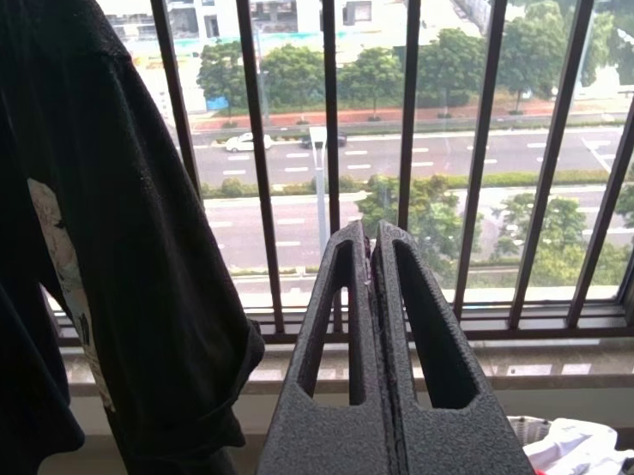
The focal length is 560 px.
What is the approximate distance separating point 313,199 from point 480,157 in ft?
0.996

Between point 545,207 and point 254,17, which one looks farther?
point 545,207

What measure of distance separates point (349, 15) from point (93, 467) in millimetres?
1140

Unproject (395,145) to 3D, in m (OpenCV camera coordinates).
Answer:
(0.132, -0.158, 0.968)

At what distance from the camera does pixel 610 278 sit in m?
1.188

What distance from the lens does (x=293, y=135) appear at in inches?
37.91

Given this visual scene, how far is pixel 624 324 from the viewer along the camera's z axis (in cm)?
116.3

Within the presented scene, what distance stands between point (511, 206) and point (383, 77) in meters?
0.357

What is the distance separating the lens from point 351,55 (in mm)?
875

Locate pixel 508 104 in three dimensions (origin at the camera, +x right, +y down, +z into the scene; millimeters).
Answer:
(311, -218, 923)

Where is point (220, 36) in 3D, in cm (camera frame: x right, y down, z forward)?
(-14.8, -30.4, 86.1)

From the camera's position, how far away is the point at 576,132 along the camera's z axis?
37.68 inches

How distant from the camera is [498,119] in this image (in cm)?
94.0

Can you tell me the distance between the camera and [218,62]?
2.899 ft

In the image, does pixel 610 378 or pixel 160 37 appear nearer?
pixel 160 37

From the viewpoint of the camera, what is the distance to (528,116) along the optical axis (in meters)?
0.936

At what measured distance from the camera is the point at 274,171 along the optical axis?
3.305ft

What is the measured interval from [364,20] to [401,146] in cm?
21.7

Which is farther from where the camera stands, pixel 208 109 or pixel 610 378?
pixel 610 378

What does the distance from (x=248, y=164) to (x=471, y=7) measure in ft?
1.436

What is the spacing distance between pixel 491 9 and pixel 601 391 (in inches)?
32.13
